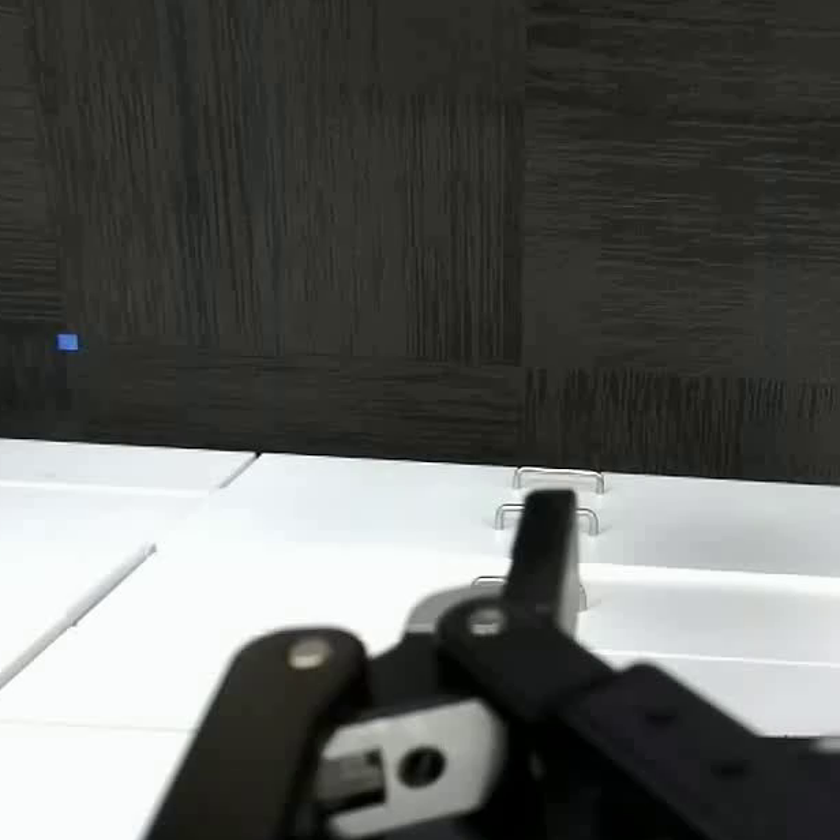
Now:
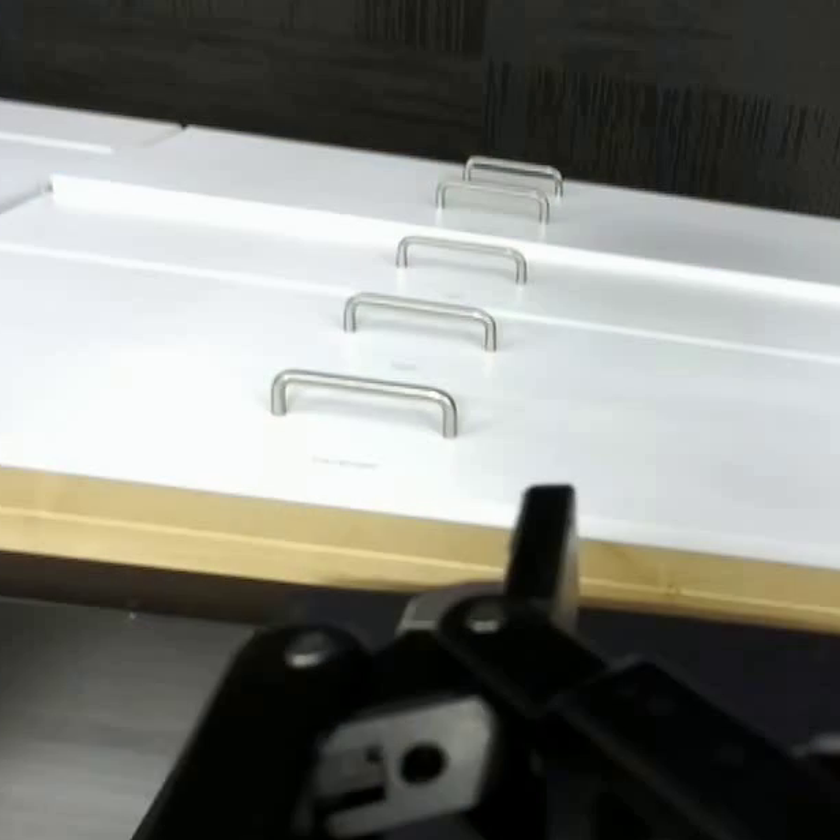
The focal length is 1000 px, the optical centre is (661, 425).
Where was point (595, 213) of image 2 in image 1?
[637, 514]
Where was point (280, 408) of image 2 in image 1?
hidden
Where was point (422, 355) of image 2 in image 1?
hidden
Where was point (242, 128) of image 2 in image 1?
[305, 441]
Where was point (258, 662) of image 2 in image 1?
on the gripper
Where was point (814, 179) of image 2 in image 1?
[830, 445]
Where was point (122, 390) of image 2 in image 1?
hidden
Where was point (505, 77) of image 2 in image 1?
[542, 379]
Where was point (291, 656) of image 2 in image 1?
on the gripper
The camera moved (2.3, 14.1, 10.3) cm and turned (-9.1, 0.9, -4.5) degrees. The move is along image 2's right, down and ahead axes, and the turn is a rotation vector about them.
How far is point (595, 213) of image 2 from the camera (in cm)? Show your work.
Match in image 1: (637, 514)
Lens distortion: small
Without the rotation = (637, 514) rotated by (9.1, -0.9, 4.5) degrees = (621, 352)
Parallax in y = 352 - 213 = 139 px
Pixels from centre = 352 - 425 = -73 px
Depth = (focal length * move down - pixels from centre * move ahead) / parallax = (1000 * 14.1 - (-73) * 10.3) / 139 = (14100 - (-751.9)) / 139 = 14851.9 / 139 = 106.8 cm
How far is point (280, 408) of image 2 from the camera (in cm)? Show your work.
Match in image 1: hidden, so can't triangulate
Depth by eye: about 61.0 cm
